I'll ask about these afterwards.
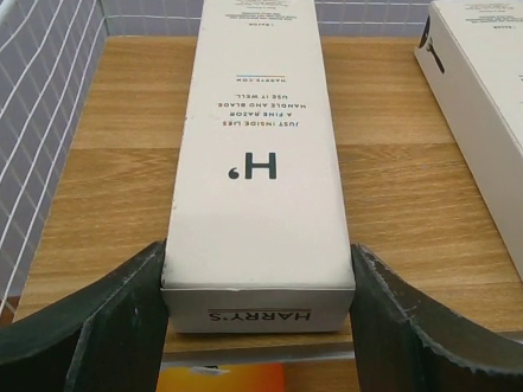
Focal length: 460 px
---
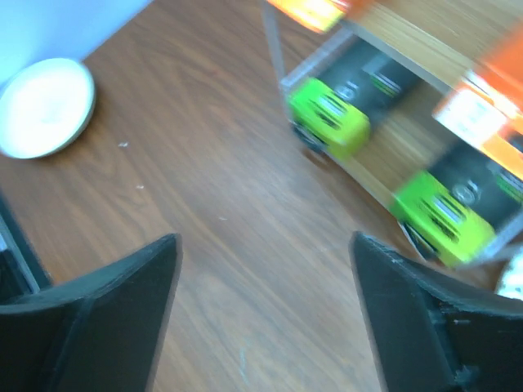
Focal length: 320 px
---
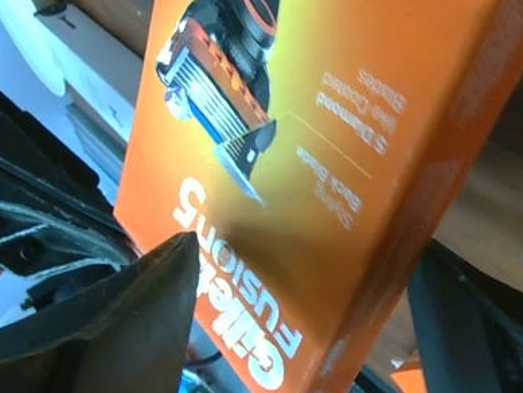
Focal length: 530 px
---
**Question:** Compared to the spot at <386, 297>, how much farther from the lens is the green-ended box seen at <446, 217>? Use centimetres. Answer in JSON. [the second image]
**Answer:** {"value_cm": 23.8}

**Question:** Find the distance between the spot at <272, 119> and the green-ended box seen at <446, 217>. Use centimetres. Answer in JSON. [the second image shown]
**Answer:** {"value_cm": 28.0}

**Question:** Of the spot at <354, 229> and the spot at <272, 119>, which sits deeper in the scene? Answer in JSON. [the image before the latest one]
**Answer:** {"value": "spot at <272, 119>"}

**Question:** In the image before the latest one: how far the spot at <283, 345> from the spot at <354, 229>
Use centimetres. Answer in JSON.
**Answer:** {"value_cm": 17.3}

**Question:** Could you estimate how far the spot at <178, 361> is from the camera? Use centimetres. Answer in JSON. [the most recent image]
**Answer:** {"value_cm": 12.8}

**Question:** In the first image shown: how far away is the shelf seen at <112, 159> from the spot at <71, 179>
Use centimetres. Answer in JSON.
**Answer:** {"value_cm": 1.9}

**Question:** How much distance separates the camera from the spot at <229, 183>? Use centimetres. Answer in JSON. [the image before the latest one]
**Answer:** {"value_cm": 47.8}

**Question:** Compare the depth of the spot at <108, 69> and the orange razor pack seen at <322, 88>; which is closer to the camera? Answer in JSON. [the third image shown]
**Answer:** {"value": "orange razor pack seen at <322, 88>"}

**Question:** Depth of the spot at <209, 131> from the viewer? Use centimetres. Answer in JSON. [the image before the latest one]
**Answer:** {"value_cm": 51.2}

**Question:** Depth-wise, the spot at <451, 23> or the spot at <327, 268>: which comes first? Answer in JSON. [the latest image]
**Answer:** {"value": "spot at <451, 23>"}

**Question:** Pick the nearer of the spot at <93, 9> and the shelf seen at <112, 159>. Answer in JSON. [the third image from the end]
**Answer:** {"value": "shelf seen at <112, 159>"}

